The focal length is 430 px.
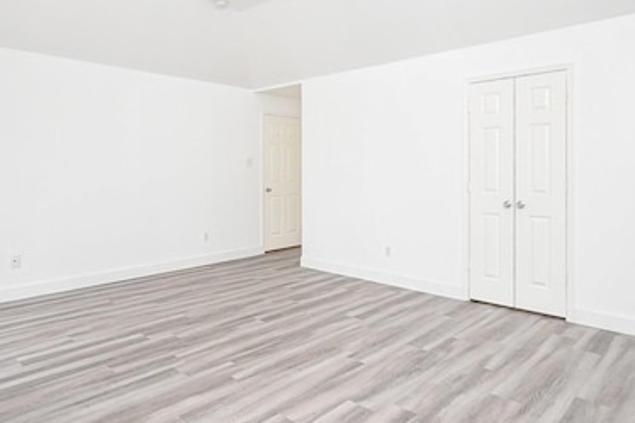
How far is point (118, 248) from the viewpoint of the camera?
526 centimetres

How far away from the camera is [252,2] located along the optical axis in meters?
4.47

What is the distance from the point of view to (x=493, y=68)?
161 inches

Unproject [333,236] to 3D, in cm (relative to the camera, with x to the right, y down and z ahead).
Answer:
(21, 31, 568)

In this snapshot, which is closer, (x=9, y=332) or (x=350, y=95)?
(x=9, y=332)

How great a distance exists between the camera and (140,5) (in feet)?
13.8

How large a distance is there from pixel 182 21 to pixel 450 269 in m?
3.99

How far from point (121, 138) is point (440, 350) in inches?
169

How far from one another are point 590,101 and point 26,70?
5458 mm

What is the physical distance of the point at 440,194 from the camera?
15.1ft

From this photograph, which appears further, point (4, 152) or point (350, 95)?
point (350, 95)

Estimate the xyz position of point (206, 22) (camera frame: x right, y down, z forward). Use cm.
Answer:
(-129, -221, 482)

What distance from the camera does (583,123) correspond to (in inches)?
143

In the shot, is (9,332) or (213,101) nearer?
(9,332)

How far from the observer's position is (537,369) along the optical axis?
292 centimetres

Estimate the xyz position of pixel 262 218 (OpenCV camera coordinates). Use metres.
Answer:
(-0.89, 0.08, 6.91)

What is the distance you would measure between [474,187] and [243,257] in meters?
3.66

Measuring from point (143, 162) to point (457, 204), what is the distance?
383 centimetres

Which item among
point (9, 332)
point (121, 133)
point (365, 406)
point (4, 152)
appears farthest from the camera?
point (121, 133)

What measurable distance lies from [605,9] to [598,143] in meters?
1.07

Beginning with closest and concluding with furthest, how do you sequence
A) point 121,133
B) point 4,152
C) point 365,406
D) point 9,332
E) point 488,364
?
point 365,406, point 488,364, point 9,332, point 4,152, point 121,133

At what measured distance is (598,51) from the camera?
3512 millimetres

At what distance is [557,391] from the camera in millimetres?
2635
